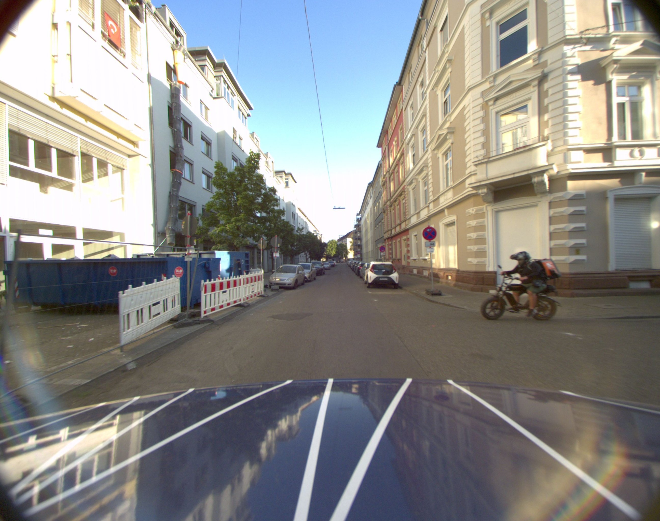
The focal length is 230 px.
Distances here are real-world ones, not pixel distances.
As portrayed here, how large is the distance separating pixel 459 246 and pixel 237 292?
1012 cm

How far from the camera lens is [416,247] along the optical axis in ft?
62.7

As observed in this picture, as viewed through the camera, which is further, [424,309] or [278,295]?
[278,295]

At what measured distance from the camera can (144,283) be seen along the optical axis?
679 centimetres

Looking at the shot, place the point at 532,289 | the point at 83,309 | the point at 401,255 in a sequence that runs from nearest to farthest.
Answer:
the point at 532,289, the point at 83,309, the point at 401,255

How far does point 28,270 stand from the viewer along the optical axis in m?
7.42

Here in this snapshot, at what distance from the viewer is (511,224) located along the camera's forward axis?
9.01 metres

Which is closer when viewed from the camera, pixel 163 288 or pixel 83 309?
pixel 163 288

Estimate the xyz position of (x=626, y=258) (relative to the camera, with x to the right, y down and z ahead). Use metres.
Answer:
(10.02, -0.16, 7.88)

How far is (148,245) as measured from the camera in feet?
43.2

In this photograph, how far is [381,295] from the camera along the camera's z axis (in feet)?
37.0

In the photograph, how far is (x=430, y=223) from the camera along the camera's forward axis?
1524cm

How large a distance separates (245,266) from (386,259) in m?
21.4

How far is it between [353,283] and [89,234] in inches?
623

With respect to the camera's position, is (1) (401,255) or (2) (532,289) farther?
(1) (401,255)

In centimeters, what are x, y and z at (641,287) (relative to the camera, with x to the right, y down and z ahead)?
(1029, 81, 769)

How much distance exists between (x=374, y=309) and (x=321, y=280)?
12.1m

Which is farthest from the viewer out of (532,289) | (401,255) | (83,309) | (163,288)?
(401,255)

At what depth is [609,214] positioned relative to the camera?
759cm

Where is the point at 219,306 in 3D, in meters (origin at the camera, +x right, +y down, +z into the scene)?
(-3.35, 1.30, 6.94)

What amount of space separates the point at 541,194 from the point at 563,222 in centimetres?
118

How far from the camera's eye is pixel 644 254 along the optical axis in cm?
786

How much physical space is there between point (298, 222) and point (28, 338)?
5360 centimetres
